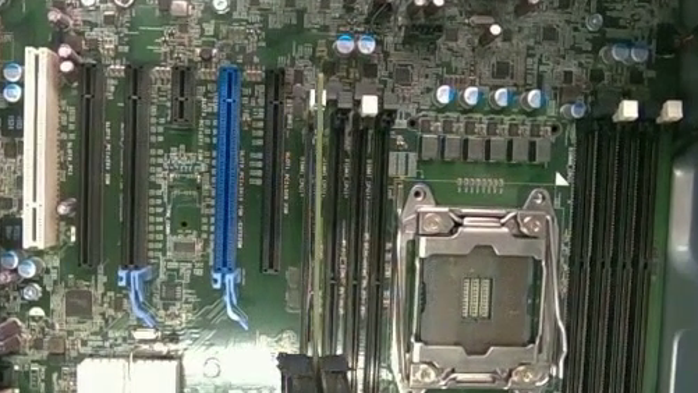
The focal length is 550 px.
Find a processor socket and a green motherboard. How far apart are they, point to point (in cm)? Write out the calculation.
Processor socket: at (477, 321), depth ~ 25.3 cm
Green motherboard: at (350, 135), depth ~ 24.8 cm
Gap across the image ~ 10.3 cm
Depth gap = 25.3 - 24.8 = 0.5 cm
Total distance = sqrt(gap across the image**2 + depth gap**2) = sqrt(10.3**2 + 0.5**2) = 10.3 cm
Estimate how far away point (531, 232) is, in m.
0.248
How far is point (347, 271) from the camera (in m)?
0.251
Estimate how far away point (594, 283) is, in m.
0.251
